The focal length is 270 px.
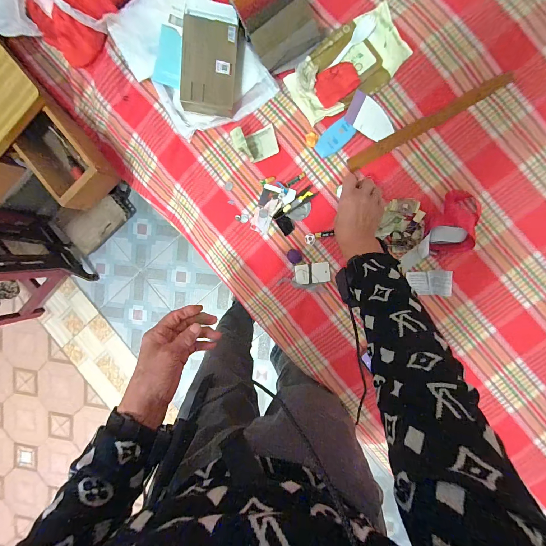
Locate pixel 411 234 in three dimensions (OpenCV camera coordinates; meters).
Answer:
(0.280, -0.077, 0.541)

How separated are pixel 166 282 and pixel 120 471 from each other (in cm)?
110.8

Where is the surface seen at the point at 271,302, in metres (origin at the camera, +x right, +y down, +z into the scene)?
(-0.005, 0.068, 0.616)

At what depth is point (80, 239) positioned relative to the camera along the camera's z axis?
132.2 cm

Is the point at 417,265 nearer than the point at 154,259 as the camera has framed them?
Yes

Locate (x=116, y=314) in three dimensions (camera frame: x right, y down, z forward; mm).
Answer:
(-804, 211, 1382)

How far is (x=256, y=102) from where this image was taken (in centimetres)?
56.7

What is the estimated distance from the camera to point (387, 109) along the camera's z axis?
1.733 ft

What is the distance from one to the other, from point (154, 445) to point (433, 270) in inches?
21.77

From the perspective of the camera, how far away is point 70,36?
552mm

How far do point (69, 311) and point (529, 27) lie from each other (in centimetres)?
189.2

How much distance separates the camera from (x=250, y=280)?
612 mm

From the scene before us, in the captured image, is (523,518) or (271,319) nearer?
(523,518)

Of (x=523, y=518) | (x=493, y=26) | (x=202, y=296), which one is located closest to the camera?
(x=523, y=518)

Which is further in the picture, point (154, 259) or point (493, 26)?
point (154, 259)

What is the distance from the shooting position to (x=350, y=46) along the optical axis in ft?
1.682

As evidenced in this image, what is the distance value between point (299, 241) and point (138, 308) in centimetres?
112.3

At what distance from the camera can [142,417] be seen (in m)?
0.330

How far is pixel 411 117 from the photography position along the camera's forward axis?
52.3cm

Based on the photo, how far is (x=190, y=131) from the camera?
57.9cm

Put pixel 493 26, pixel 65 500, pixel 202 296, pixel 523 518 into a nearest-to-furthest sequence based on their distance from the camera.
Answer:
pixel 523 518, pixel 65 500, pixel 493 26, pixel 202 296

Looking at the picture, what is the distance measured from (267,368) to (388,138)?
105.1 centimetres

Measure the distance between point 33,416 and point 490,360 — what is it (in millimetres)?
2089
